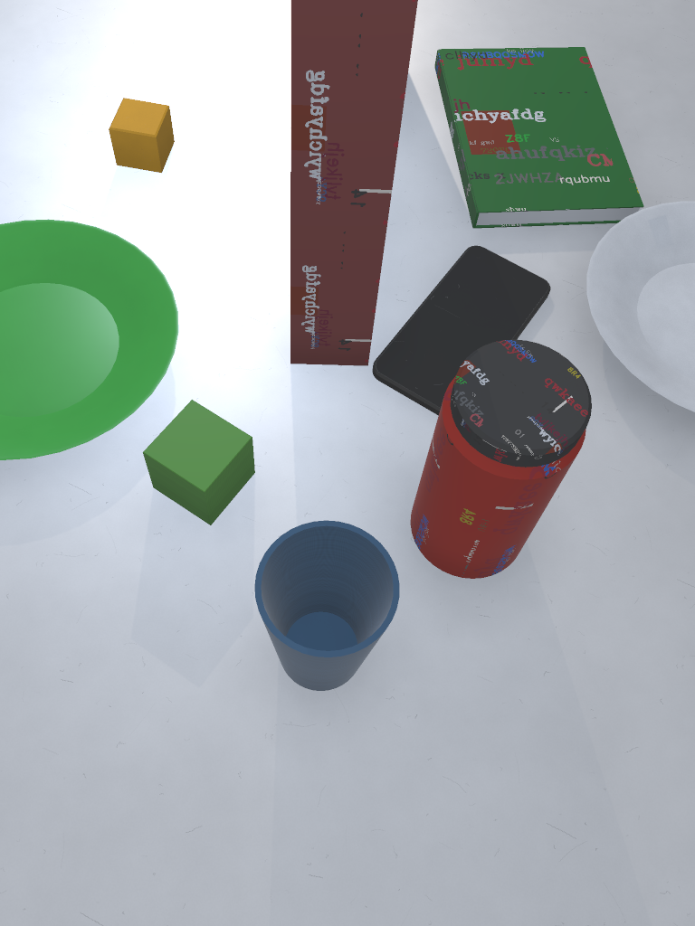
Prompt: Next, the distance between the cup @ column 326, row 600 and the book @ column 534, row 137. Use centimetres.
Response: They're about 43 centimeters apart.

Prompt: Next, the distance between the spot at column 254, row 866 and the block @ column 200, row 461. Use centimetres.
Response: They're about 22 centimeters apart.

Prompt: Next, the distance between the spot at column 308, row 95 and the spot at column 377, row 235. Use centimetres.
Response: They're about 10 centimeters apart.

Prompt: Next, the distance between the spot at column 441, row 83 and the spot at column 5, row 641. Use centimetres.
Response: They're about 56 centimeters apart.

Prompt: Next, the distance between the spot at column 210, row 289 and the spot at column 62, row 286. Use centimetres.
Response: They're about 10 centimeters apart.

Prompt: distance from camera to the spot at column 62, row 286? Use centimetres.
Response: The depth is 60 centimeters.

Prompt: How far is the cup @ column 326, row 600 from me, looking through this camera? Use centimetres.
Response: 49 centimeters or so.

